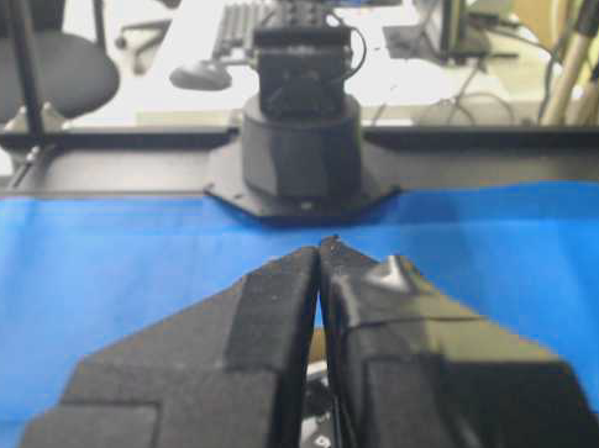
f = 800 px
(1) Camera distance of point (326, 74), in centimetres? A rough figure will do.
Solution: 81 cm
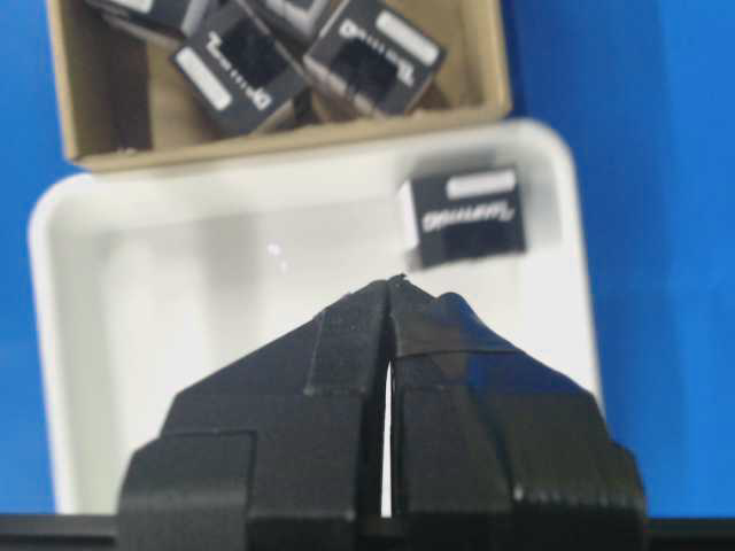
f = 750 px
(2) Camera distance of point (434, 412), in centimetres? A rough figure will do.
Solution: 9 cm
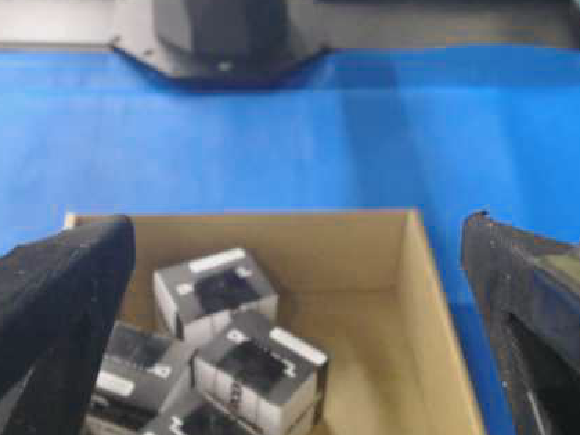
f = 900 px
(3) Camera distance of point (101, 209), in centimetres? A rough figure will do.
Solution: 66 cm
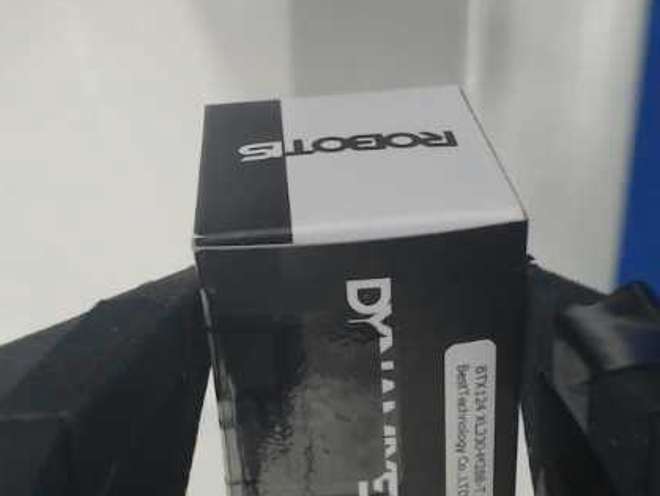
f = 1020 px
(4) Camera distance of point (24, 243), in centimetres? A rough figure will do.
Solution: 24 cm
